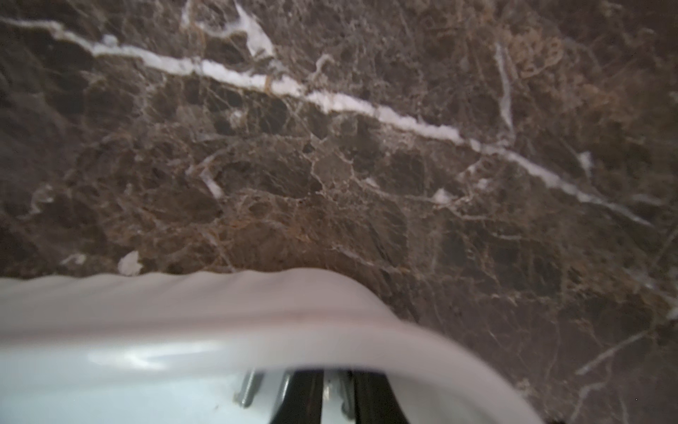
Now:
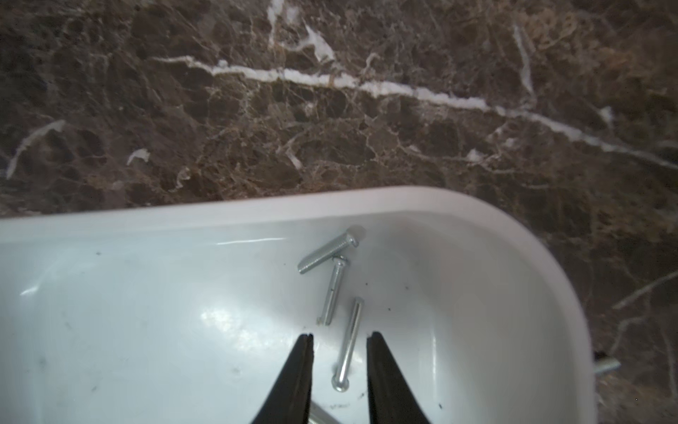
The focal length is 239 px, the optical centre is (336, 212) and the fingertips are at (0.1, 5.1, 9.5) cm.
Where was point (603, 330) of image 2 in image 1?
[564, 398]
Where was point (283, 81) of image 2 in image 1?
[200, 76]
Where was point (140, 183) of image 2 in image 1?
out of view
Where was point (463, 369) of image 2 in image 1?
out of view
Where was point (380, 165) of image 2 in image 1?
[328, 200]
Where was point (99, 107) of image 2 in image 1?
out of view
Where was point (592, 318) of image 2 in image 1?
[555, 386]
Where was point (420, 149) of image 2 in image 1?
[379, 183]
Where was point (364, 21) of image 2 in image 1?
[317, 10]
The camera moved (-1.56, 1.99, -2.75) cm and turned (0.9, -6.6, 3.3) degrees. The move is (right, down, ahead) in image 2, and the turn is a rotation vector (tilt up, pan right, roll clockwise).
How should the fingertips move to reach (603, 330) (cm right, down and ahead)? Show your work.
In image 1: (564, 398)
Lens distortion: small
Without the rotation = (564, 398) rotated by (-0.9, 6.6, -3.3) degrees = (640, 414)
Disparity in y = 414 − 330 = 84 px
Pixels from centre = 414 − 212 = 202 px
Depth = (focal length × move down − pixels from centre × move ahead) ÷ disparity = (239 × 1.99 − 202 × (-2.75)) ÷ 84 = (475.61 − (-555.5)) ÷ 84 = 1031.11 ÷ 84 = 12.3 cm
Right of the camera ≈ 13.8 cm
Down from the camera ≈ 5.7 cm
From the fingertips = (right, down, depth) − fingertips = (13.8, 5.7, 12.3) − (0.1, 5.1, 9.5) = (13.7, 0.6, 2.8) cm
Between the fingers? no
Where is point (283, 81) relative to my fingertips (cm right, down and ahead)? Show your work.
In image 1: (200, 76)
Lens distortion: small
Without the rotation = (200, 76) rotated by (-0.9, 6.6, -3.3) degrees = (228, 95)
Disparity in x = 228 − 283 = -55 px
Pixels from centre = 228 − 336 = -108 px
Depth = (focal length × move right − pixels from centre × move ahead) ÷ disparity = (239 × (-1.56) − (-108) × (-2.75)) ÷ (-55) = (-372.84 − 297) ÷ (-55) = -669.84 ÷ (-55) = 12.2 cm
Right of the camera ≈ -2.7 cm
Down from the camera ≈ -6.3 cm
From the fingertips = (right, down, depth) − fingertips = (-2.7, -6.3, 12.2) − (0.1, 5.1, 9.5) = (-2.8, -11.4, 2.7) cm
Between the fingers? no
